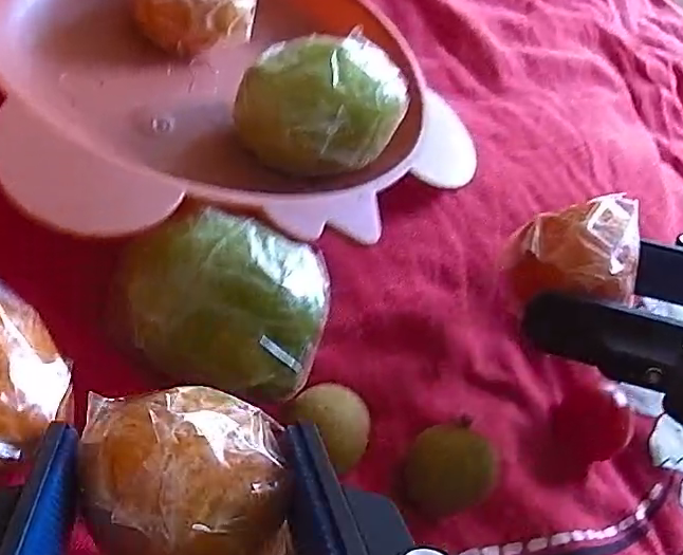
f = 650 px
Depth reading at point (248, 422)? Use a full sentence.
Point (248, 422) sits 11.1 cm from the camera.

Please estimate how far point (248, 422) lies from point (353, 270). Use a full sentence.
As the crow flies, point (248, 422) to point (353, 270) is 8.8 cm.

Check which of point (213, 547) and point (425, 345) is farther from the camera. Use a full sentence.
Of point (213, 547) and point (425, 345), the one sitting further away is point (425, 345).

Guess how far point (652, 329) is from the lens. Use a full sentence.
In camera coordinates, point (652, 329) has a depth of 15.4 cm.

